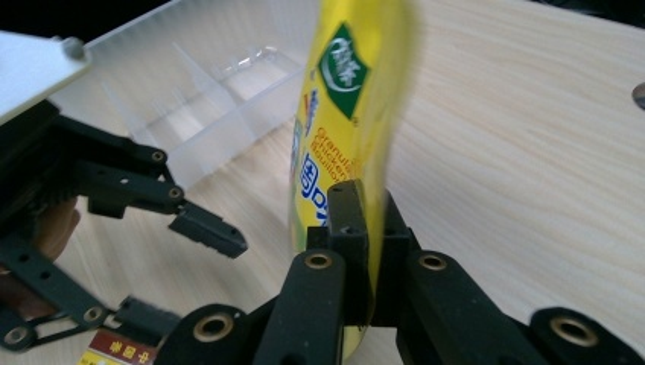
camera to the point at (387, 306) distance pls 7.8 centimeters, roughly.
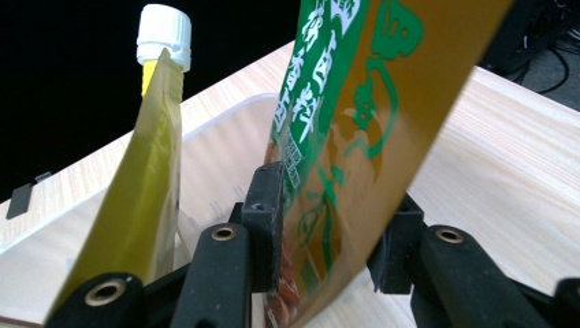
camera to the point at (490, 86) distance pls 30.8 centimeters, roughly.
